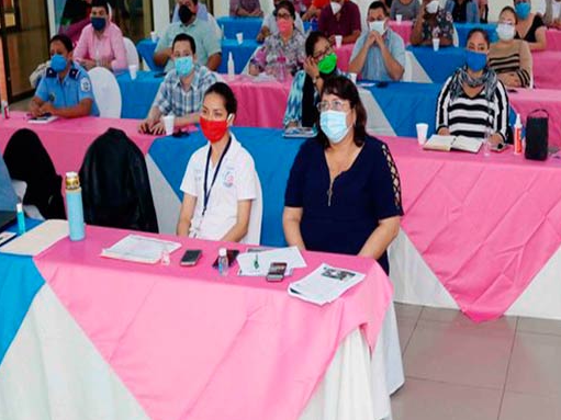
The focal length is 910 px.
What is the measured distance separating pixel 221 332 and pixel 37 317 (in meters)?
0.78

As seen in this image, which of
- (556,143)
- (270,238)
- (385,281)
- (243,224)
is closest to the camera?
(385,281)

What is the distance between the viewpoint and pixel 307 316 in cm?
311

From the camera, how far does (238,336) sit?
3.21 metres

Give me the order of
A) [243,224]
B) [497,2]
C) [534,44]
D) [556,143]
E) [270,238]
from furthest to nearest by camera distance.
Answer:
[497,2] → [534,44] → [556,143] → [270,238] → [243,224]

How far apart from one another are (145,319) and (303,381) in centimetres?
63

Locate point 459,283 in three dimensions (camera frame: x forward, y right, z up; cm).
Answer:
(489, 97, -40)

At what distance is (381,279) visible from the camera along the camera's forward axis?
3.34m

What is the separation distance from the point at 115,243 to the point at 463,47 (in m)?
6.96

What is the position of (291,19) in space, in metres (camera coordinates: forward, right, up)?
(7.59, 0.09, 1.59)

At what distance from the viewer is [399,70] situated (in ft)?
24.7

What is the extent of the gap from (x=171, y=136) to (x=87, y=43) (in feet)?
10.3

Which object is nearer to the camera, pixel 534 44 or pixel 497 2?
pixel 534 44

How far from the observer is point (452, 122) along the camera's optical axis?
214 inches

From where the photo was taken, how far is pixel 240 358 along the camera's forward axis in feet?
10.6

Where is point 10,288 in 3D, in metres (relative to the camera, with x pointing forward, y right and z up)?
(3.56, -1.04, -0.30)

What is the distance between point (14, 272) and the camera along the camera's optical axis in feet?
11.6

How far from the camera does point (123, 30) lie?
13364 mm

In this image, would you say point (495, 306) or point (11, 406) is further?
point (495, 306)

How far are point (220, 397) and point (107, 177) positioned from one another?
1.79 m

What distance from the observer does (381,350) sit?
3.50 metres

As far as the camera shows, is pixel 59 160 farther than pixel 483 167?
Yes

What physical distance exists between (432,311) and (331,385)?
6.36ft
